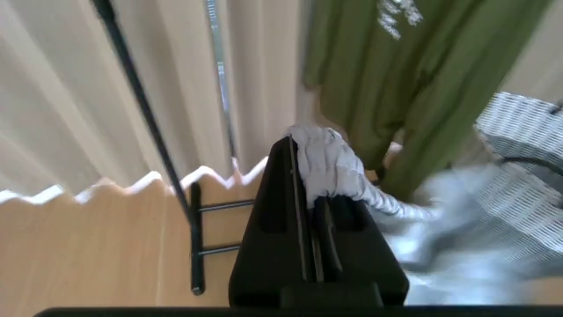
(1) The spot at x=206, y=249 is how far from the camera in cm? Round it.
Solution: 96 cm, roughly.
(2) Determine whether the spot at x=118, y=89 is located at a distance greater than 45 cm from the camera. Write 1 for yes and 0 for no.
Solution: 1
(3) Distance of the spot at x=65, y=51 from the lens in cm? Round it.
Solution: Roughly 69 cm from the viewpoint.
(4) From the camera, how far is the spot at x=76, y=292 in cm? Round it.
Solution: It's 89 cm away.
